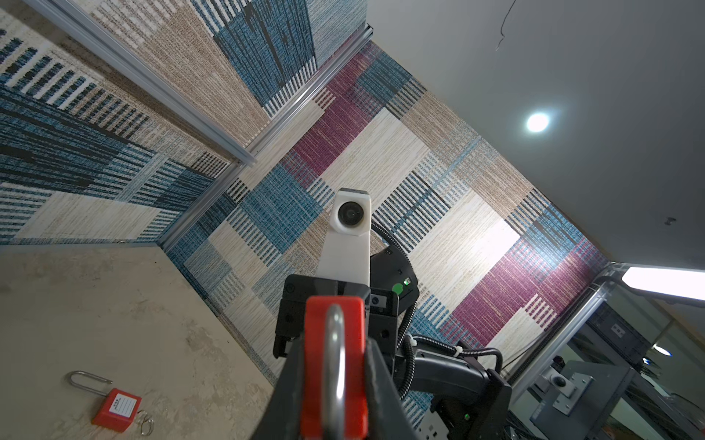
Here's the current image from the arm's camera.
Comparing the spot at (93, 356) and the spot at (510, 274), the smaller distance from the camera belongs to the spot at (93, 356).
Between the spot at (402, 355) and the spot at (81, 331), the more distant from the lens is the spot at (81, 331).
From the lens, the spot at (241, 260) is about 31.7 in away.
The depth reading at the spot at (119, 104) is 17.4 in.
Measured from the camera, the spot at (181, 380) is 19.8 in away.
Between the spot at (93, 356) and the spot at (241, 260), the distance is 16.2 in.
